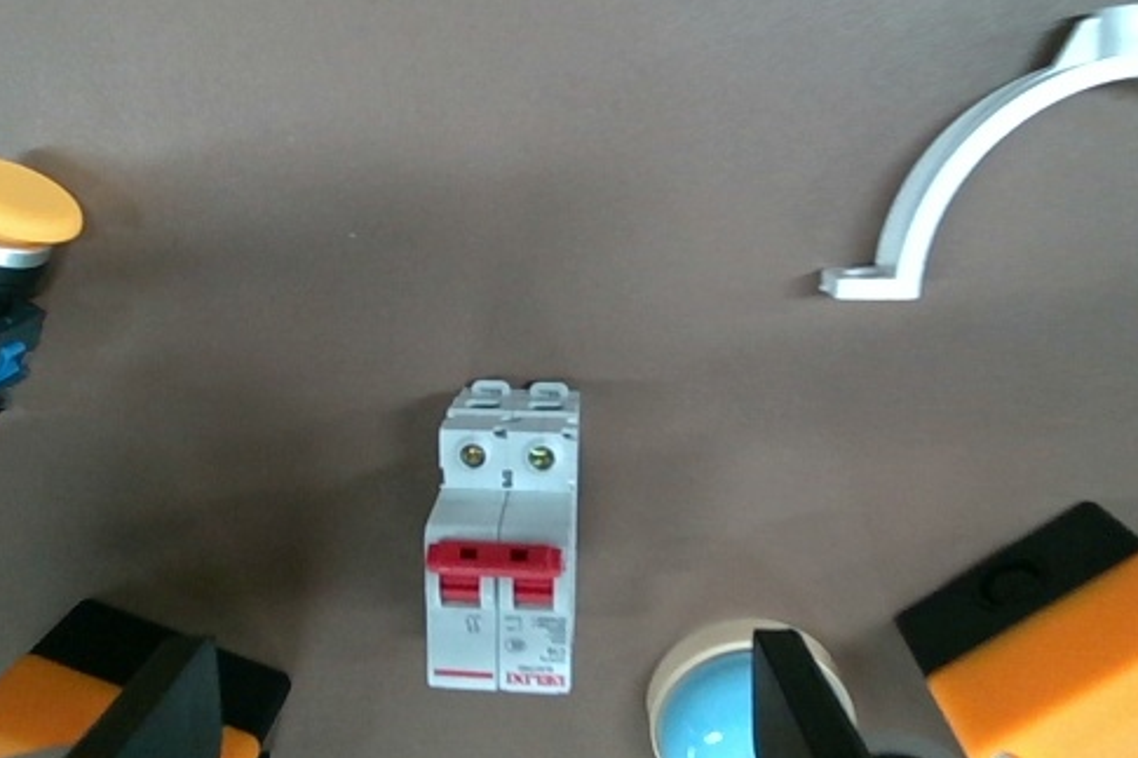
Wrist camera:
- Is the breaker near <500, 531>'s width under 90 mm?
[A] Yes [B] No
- [A]
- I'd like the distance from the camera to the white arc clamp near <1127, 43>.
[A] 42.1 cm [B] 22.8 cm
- [B]
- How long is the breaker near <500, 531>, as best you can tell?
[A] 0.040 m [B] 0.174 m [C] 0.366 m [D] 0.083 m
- [D]
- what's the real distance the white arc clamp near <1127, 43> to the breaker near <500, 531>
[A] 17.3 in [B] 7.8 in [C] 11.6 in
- [B]
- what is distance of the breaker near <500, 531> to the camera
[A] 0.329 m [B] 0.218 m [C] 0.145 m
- [B]
